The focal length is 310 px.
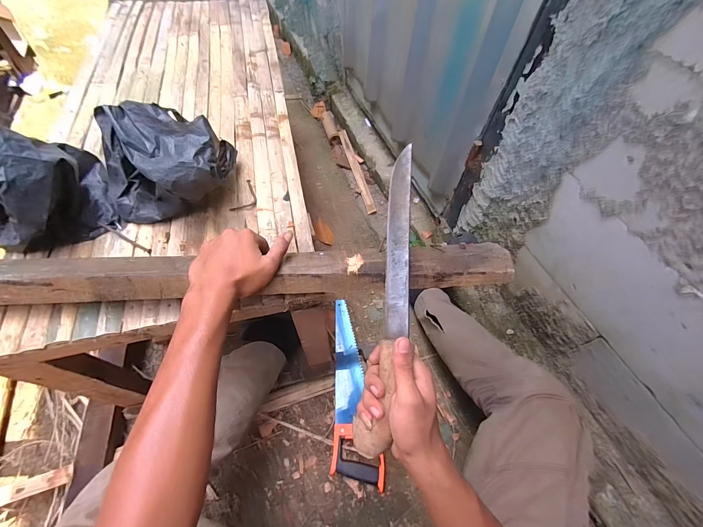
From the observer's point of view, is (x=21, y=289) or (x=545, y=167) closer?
(x=21, y=289)

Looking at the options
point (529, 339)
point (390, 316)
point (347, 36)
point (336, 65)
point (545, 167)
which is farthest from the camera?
point (336, 65)

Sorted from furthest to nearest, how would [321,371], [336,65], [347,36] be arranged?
[336,65] > [347,36] > [321,371]

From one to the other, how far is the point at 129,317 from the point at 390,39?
3.335 ft

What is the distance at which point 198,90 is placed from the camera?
2.374ft

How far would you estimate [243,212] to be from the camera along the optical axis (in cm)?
52.8

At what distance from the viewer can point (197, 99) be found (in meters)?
0.703

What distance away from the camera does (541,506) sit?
16.07 inches

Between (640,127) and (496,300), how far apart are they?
1.663 ft

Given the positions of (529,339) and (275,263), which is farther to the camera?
(529,339)

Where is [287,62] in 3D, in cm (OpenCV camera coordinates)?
(-35.2, -110.2, 167.4)

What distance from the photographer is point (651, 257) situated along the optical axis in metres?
0.492

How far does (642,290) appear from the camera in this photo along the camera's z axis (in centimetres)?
51.9

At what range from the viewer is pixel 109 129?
0.429 metres

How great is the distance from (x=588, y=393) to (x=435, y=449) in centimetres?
60.9

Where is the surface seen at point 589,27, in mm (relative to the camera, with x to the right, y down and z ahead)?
(360, -357, 463)

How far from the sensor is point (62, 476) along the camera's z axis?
647 mm

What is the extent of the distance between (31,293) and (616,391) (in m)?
0.999

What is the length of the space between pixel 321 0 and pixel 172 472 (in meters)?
1.711

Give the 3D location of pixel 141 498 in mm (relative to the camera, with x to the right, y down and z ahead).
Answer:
(-166, 187, 243)

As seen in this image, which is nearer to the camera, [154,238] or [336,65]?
[154,238]

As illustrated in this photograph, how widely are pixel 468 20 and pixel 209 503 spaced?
1.162 metres

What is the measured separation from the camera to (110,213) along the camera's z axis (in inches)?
19.57
